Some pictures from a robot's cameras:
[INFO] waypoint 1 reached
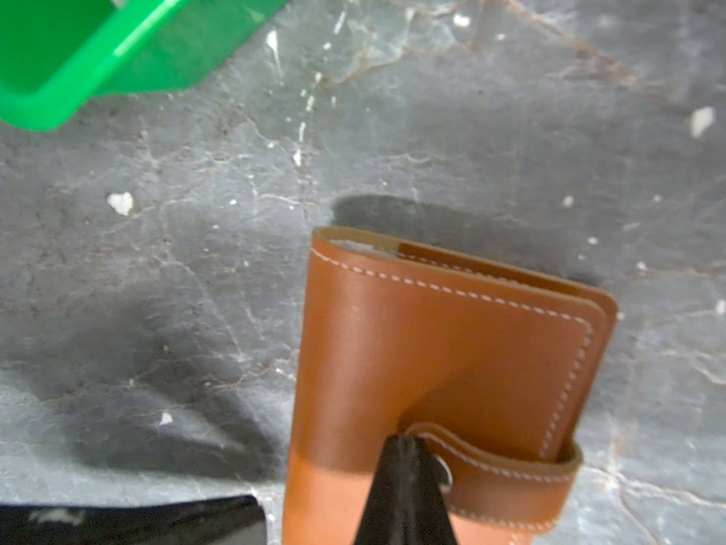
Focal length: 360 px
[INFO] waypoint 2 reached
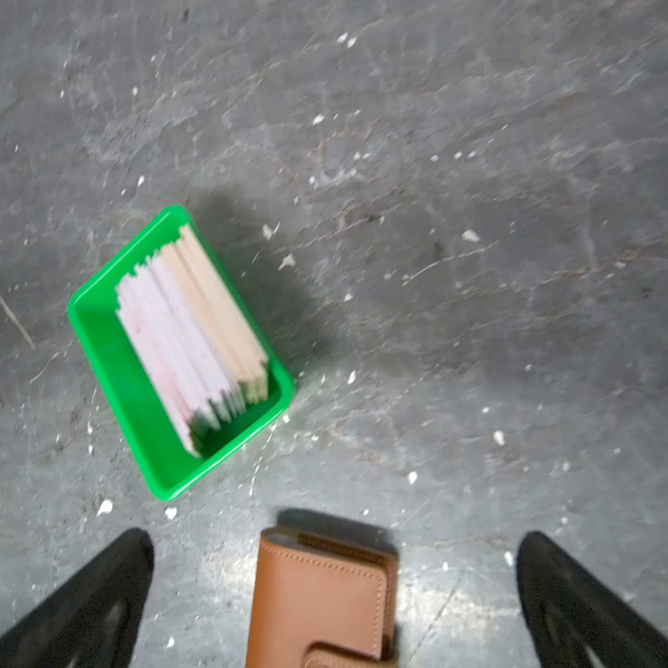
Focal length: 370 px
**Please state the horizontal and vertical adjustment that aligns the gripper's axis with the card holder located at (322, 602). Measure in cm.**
left: 0.6cm, down: 11.8cm

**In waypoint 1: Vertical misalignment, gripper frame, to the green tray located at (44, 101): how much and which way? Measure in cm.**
up: 8.1cm

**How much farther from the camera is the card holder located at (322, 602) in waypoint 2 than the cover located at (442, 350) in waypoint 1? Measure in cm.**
11.1cm

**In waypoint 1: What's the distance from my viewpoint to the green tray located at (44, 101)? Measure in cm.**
5.9cm

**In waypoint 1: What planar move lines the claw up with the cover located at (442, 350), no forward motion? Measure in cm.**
right: 1.0cm, up: 2.9cm

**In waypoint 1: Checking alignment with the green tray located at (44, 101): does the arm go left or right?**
left

